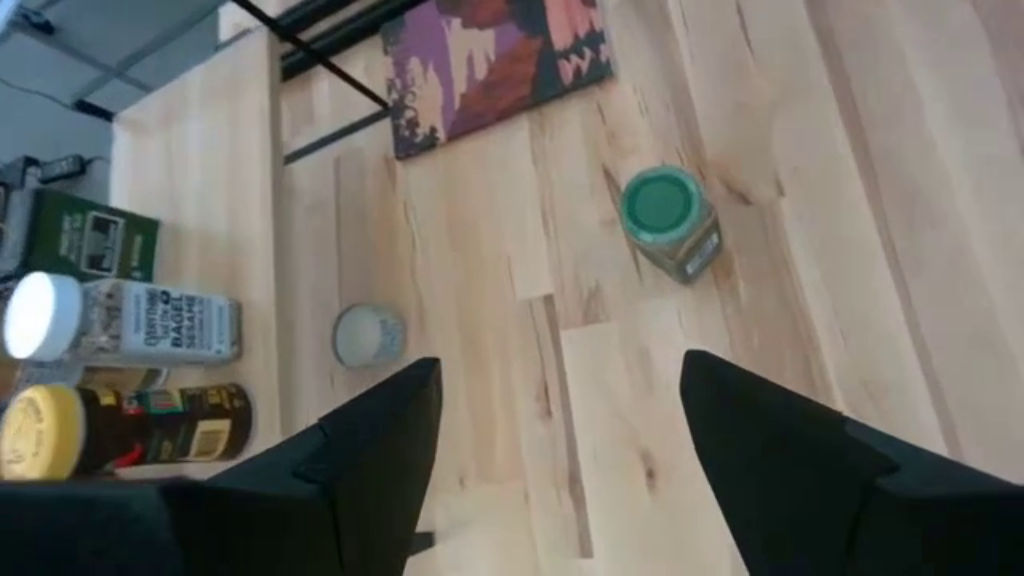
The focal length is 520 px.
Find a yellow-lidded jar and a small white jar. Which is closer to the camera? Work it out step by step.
Yellow-lidded jar: at (96, 431), depth ≈ 24.7 cm
Small white jar: at (368, 335), depth ≈ 44.2 cm
Comparison: 24.7 < 44.2
Closer to the camera: yellow-lidded jar
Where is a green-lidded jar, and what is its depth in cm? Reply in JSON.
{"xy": [669, 223], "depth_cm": 27.4}
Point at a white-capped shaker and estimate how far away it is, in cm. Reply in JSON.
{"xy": [111, 317], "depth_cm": 27.3}
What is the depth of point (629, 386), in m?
0.376
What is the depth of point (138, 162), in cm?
43.3
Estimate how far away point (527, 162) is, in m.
0.443
